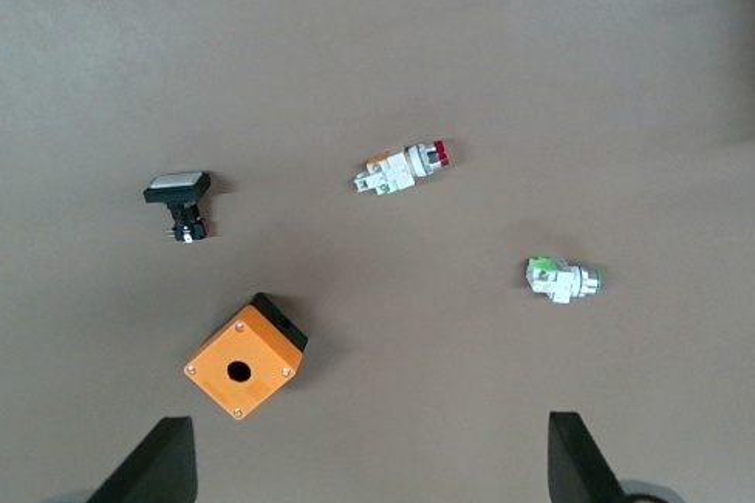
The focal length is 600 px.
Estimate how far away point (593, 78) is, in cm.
52.3
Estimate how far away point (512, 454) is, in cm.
63.2
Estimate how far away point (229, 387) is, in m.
0.544
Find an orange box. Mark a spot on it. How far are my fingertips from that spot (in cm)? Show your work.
Where the fingertips would meet: at (375, 428), depth ~ 16.4 cm
Orange box: at (251, 356), depth ~ 53.4 cm
Forward = object depth - fingertip depth = 53.4 - 16.4 = 37.0 cm
Right of the fingertips ~ -13.4 cm
Down from the fingertips ~ 7.6 cm
Distance = sqrt(forward**2 + right**2 + down**2) = sqrt(37.0**2 + (-13.4)**2 + 7.6**2) = 40.1 cm
